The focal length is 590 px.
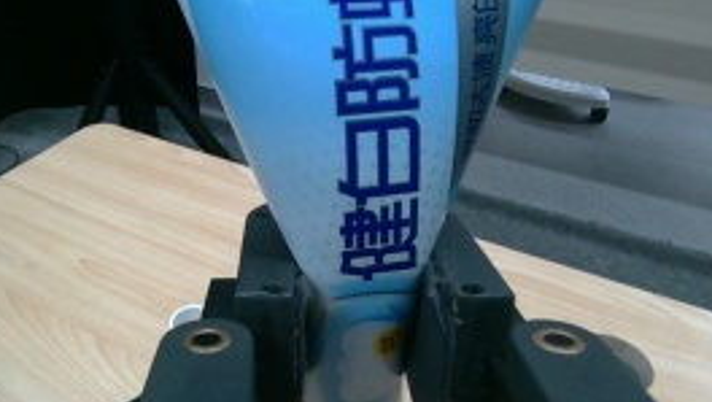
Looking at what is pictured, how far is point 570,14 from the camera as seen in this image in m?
1.350

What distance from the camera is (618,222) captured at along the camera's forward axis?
150.3cm

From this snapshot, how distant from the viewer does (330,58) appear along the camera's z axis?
0.220 feet

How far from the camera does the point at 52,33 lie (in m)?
1.494

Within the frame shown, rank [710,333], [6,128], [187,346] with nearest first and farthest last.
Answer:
[187,346] → [710,333] → [6,128]

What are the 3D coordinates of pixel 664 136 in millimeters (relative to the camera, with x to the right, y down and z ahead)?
(930, -196, 1880)

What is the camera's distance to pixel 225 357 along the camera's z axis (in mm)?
65

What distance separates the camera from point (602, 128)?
6.207 ft

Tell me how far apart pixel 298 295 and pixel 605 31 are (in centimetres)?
143.2

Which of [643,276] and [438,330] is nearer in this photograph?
[438,330]

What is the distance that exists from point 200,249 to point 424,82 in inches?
16.88

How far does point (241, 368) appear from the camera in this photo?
6.4 cm

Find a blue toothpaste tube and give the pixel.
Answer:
(360, 90)

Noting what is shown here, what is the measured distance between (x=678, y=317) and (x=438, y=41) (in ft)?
1.486

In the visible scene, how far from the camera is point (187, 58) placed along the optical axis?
1600 millimetres

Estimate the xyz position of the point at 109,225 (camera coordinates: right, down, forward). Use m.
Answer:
(-0.215, 0.021, 0.490)

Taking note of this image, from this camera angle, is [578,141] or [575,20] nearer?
[575,20]

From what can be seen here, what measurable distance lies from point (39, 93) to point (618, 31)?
1451mm
